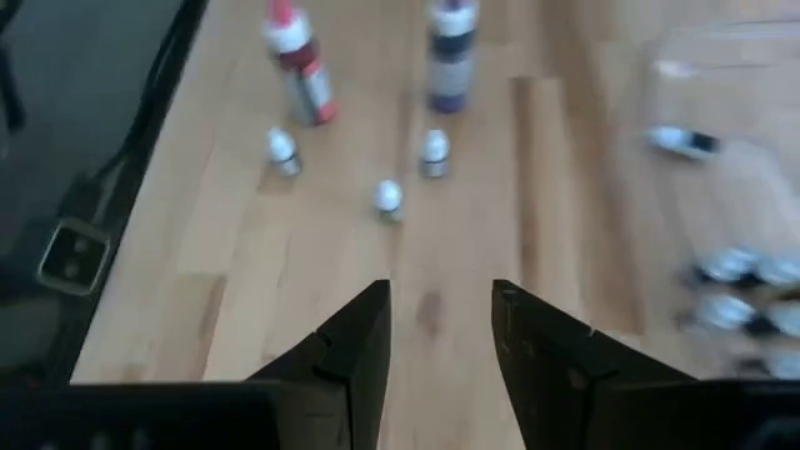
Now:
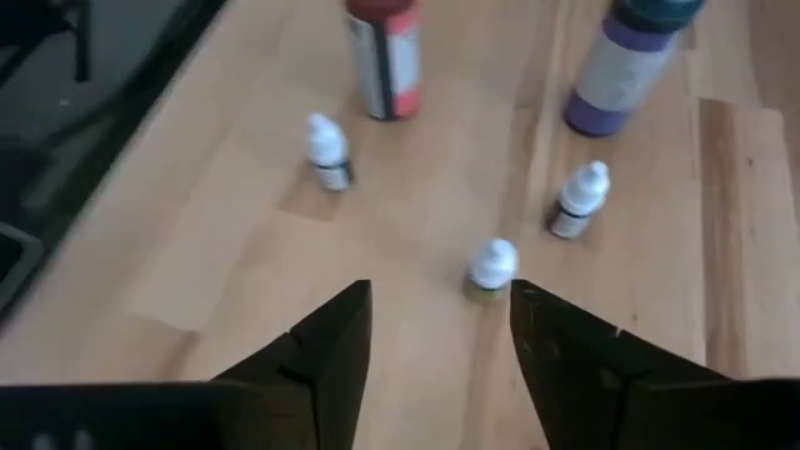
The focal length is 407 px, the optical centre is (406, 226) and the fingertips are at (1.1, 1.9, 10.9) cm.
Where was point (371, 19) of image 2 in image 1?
[293, 69]
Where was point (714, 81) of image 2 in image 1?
[520, 64]
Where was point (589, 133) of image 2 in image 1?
[446, 110]
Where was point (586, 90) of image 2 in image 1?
[434, 86]
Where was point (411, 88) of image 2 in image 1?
[328, 102]
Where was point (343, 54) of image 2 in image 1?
[277, 84]
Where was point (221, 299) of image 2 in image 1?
[234, 254]
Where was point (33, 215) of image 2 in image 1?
[100, 226]
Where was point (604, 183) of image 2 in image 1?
[441, 141]
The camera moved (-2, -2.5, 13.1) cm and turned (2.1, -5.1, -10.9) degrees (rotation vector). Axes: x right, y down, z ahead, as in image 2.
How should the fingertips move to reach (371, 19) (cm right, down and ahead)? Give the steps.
Match in image 1: (293, 69)
Lens distortion: small
Without the rotation = (293, 69) rotated by (-2.1, 5.1, 10.9) degrees = (361, 74)
Parallax in y = 74 - 19 = 55 px
Pixels from centre = 74 - 226 = -152 px
Depth = (focal length · move down - pixels from centre · move ahead) / parallax = (407 · (-2.5) - (-152) · 13.1) / 55 = (-1017.5 - (-1991.2)) / 55 = 973.7 / 55 = 17.7 cm
Right of the camera = (x - centre x) · depth / focal length = (371 - 406) · 17.7 / 407 = -1.5 cm
Down from the camera = (y - centre y) · depth / focal length = (19 - 226) · 17.7 / 407 = -9.0 cm
Offset = (right, down, depth) - fingertips = (-1.5, -9.0, 17.7) - (1.1, 1.9, 10.9) = (-2.6, -10.9, 6.8) cm
Would the fingertips close on that exact spot? no
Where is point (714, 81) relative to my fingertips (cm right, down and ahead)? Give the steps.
Match in image 1: (520, 64)
Lens distortion: small
Without the rotation = (520, 64) rotated by (-2.1, 5.1, 10.9) degrees = (586, 104)
Parallax in x = 586 - 714 = -128 px
Pixels from centre = 586 - 406 = 180 px
Depth = (focal length · move right - pixels from centre · move ahead) / parallax = (407 · (-2) - 180 · 13.1) / (-128) = (-814 - 2358) / (-128) = -3172 / (-128) = 24.8 cm
Right of the camera ≈ 19.0 cm
Down from the camera ≈ -8.9 cm
Offset = (right, down, depth) - fingertips = (19.0, -8.9, 24.8) - (1.1, 1.9, 10.9) = (17.9, -10.8, 13.9) cm
Would the fingertips close on that exact spot? no
